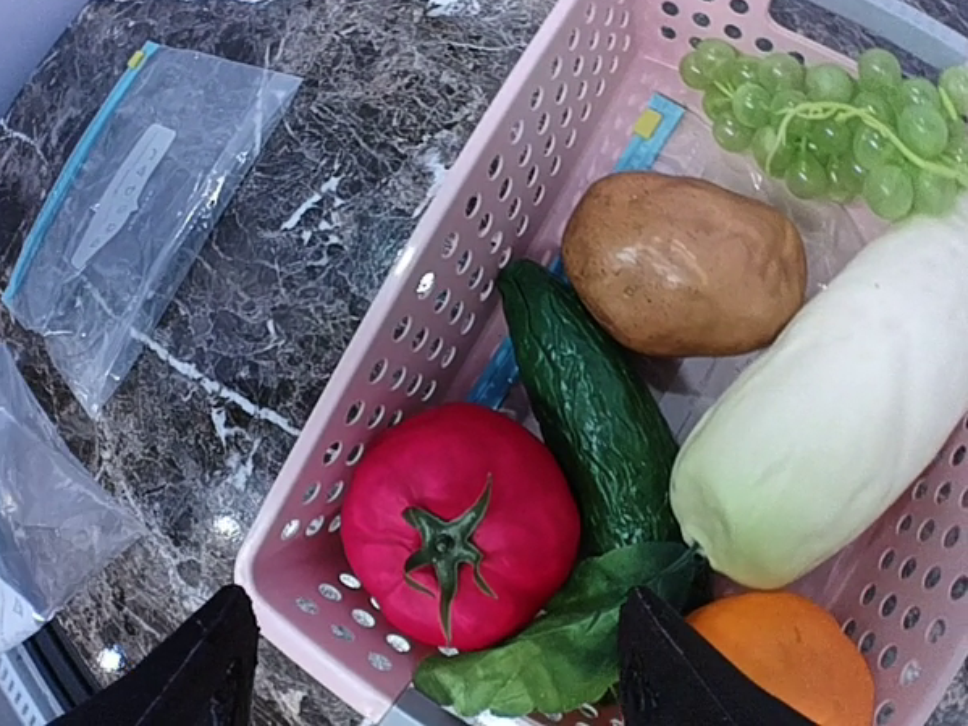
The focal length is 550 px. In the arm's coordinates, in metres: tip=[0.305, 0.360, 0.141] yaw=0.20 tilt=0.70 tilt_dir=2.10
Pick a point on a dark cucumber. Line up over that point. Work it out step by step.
Dark cucumber: pixel (610, 442)
Where the gripper would land: (494, 562)
Gap right in the picture ~ 0.035 m
Gap up in the picture ~ 0.035 m
Picture right, in the arm's axes = (cos(yaw), sin(yaw)) = (cos(0.20), sin(0.20)) = (0.980, 0.199)
Picture up, in the arm's axes = (-sin(yaw), cos(yaw)) = (-0.199, 0.980)
Move = gap right * picture right + gap up * picture up = 0.035 * (0.980, 0.199) + 0.035 * (-0.199, 0.980) = (0.027, 0.041) m
New position = tip + move = (0.305, 0.360) + (0.027, 0.041) = (0.332, 0.401) m
Distance to move = sqrt(0.027**2 + 0.041**2) = 0.049 m
Lined up before the move (within 0.02 m)? 0.049 >= 0.02, so no
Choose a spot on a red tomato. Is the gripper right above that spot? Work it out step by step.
Red tomato: pixel (459, 531)
Where the gripper would land: (494, 562)
Gap right in the picture ~ -0.009 m
Gap up in the picture ~ 0.009 m
Picture right, in the arm's axes = (cos(yaw), sin(yaw)) = (cos(0.20), sin(0.20)) = (0.980, 0.199)
Picture up, in the arm's axes = (-sin(yaw), cos(yaw)) = (-0.199, 0.980)
Move = gap right * picture right + gap up * picture up = -0.009 * (0.980, 0.199) + 0.009 * (-0.199, 0.980) = (-0.011, 0.007) m
New position = tip + move = (0.305, 0.360) + (-0.011, 0.007) = (0.294, 0.367) m
Distance to move = sqrt((-0.011)**2 + 0.007**2) = 0.013 m
Lined up (within 0.02 m)? 0.013 < 0.02, so yes
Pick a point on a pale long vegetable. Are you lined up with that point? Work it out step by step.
Pale long vegetable: pixel (829, 426)
Where the gripper would land: (494, 562)
Gap right in the picture ~ 0.095 m
Gap up in the picture ~ 0.034 m
Picture right, in the arm's axes = (cos(yaw), sin(yaw)) = (cos(0.20), sin(0.20)) = (0.980, 0.199)
Picture up, in the arm's axes = (-sin(yaw), cos(yaw)) = (-0.199, 0.980)
Move = gap right * picture right + gap up * picture up = 0.095 * (0.980, 0.199) + 0.034 * (-0.199, 0.980) = (0.086, 0.052) m
New position = tip + move = (0.305, 0.360) + (0.086, 0.052) = (0.391, 0.412) m
Distance to move = sqrt(0.086**2 + 0.052**2) = 0.100 m
Lined up (within 0.02 m)? 0.100 >= 0.02, so no
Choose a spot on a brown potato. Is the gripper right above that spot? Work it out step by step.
Brown potato: pixel (686, 265)
Where the gripper would land: (494, 562)
Gap right in the picture ~ 0.062 m
Gap up in the picture ~ 0.088 m
Picture right, in the arm's axes = (cos(yaw), sin(yaw)) = (cos(0.20), sin(0.20)) = (0.980, 0.199)
Picture up, in the arm's axes = (-sin(yaw), cos(yaw)) = (-0.199, 0.980)
Move = gap right * picture right + gap up * picture up = 0.062 * (0.980, 0.199) + 0.088 * (-0.199, 0.980) = (0.043, 0.099) m
New position = tip + move = (0.305, 0.360) + (0.043, 0.099) = (0.348, 0.459) m
Distance to move = sqrt(0.043**2 + 0.099**2) = 0.108 m
Lined up (within 0.02 m)? 0.108 >= 0.02, so no
